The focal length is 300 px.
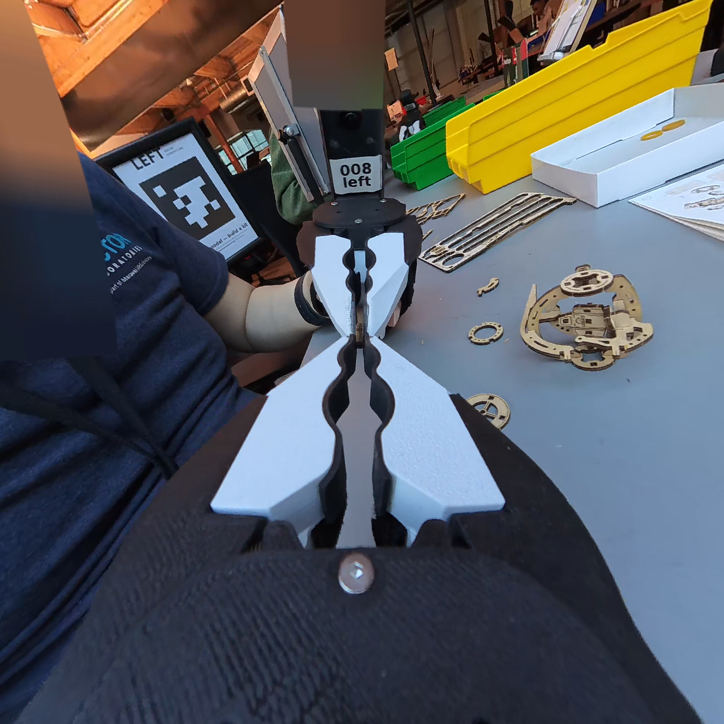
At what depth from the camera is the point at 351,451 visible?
0.693 ft

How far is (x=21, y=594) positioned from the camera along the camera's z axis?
172 millimetres

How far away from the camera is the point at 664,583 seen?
0.346ft

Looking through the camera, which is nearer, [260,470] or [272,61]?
[260,470]

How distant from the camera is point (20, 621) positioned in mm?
173

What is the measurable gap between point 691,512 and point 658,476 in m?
0.015

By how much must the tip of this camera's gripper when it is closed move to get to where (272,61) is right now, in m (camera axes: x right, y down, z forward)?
(-0.189, -0.629, 0.495)

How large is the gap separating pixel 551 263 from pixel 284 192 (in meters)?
1.145

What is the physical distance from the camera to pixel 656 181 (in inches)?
11.46

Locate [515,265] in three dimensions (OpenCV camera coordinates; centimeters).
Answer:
(15.0, -9.5, 29.8)

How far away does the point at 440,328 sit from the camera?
0.275 meters

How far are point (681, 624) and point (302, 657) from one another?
0.432ft

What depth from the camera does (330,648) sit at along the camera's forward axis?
4.2cm

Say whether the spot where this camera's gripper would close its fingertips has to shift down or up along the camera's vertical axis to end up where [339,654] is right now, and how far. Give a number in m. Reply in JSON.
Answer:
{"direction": "down", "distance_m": 0.053}

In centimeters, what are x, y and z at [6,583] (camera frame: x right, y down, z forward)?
(-19.8, 12.3, 16.9)

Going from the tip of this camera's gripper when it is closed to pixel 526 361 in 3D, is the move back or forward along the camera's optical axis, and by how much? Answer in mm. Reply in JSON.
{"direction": "forward", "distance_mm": 51}

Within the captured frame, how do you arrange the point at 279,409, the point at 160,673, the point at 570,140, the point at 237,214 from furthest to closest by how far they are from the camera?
the point at 237,214 > the point at 570,140 > the point at 279,409 > the point at 160,673

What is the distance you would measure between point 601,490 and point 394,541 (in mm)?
97

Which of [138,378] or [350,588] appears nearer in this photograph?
[350,588]

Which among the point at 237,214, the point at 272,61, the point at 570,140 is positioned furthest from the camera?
the point at 237,214

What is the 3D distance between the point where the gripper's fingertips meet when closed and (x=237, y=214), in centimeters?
82.9

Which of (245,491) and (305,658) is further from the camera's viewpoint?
(245,491)

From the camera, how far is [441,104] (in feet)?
5.926

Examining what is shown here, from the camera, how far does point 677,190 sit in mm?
271

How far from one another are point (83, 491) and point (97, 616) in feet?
0.725

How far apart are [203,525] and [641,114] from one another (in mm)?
624

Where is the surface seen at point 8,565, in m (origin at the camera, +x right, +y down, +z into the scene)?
(-0.201, 0.115, 0.172)
